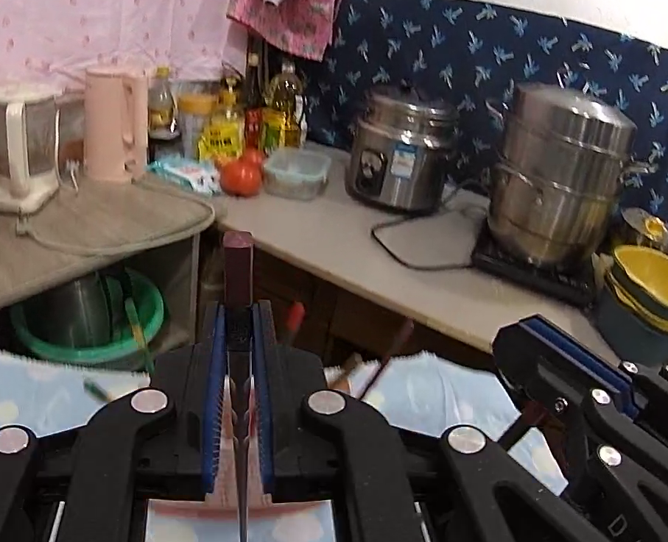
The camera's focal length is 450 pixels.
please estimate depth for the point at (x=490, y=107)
107.8 cm.
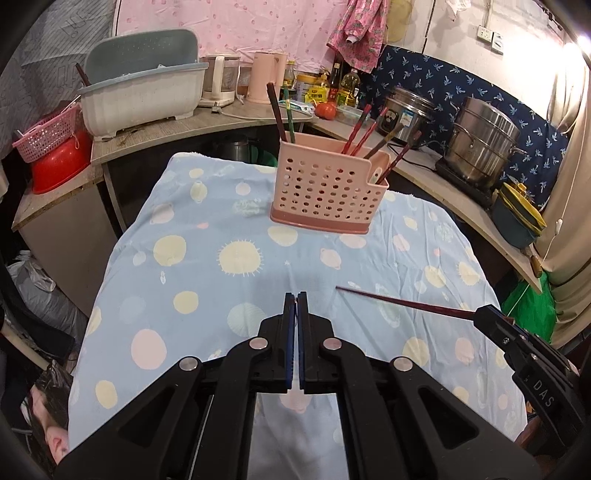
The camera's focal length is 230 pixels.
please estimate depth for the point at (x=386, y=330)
27.7 cm.
